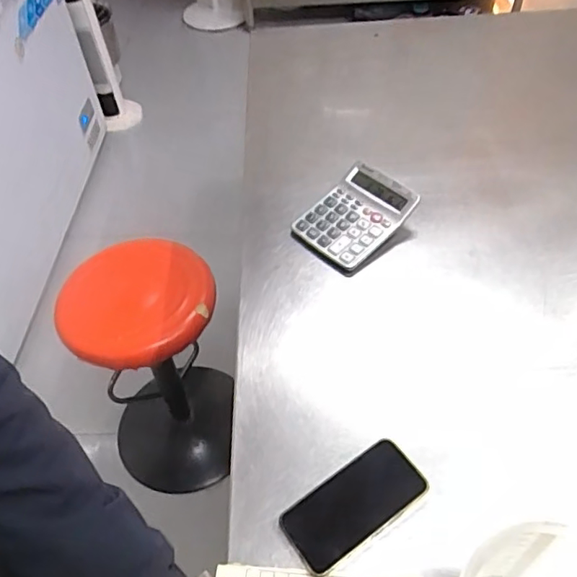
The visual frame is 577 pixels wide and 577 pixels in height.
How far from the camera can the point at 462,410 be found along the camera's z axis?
83.8 cm

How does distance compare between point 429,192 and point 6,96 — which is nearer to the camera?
point 429,192

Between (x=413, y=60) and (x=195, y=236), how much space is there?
3.446 ft

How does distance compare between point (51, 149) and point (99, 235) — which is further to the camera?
point (99, 235)

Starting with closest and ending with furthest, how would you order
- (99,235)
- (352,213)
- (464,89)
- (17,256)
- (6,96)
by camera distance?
(352,213) < (464,89) < (6,96) < (17,256) < (99,235)

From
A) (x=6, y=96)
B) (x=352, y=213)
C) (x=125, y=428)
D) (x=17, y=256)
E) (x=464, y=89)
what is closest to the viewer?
(x=352, y=213)

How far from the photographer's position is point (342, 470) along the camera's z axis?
2.108 feet

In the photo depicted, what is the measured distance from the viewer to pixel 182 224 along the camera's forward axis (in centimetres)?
214.2

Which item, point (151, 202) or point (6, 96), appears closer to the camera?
point (6, 96)

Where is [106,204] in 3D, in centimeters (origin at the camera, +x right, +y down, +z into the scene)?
(-80.0, -36.9, 243.4)

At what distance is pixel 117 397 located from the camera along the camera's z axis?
4.943 feet

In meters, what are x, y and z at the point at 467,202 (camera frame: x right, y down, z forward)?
(0.303, -0.146, 0.941)

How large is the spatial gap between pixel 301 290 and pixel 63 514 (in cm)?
51.0

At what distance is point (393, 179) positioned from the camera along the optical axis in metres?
0.905

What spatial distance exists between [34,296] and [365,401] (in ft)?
5.976

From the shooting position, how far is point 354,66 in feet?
4.021

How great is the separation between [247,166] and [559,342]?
2.112 feet

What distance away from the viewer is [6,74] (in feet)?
6.325

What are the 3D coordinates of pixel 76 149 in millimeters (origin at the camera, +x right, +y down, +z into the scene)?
(-841, -551, 2201)

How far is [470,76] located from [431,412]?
31.21 inches

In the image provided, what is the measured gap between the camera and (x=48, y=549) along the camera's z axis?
37.3 cm

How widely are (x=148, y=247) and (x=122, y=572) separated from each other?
0.893m

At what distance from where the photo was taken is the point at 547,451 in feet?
2.589
